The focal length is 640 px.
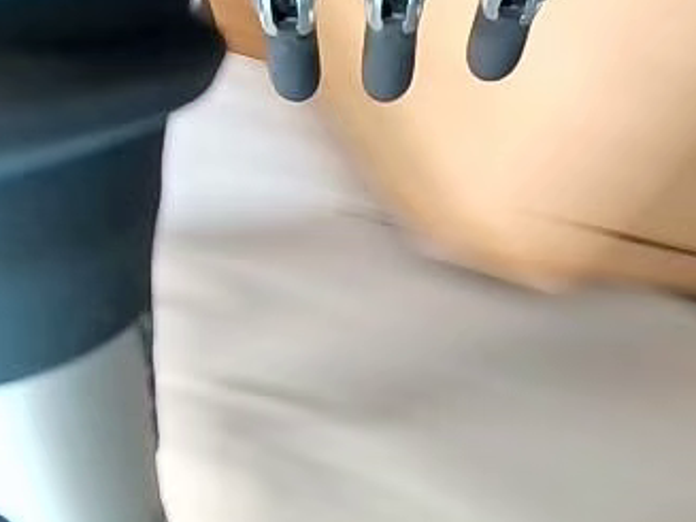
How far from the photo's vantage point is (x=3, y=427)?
0.069m

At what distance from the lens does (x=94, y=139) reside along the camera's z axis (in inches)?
2.29

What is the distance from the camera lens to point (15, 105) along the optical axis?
0.168 feet

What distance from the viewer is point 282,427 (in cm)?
42.3

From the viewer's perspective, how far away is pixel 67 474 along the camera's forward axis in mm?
74
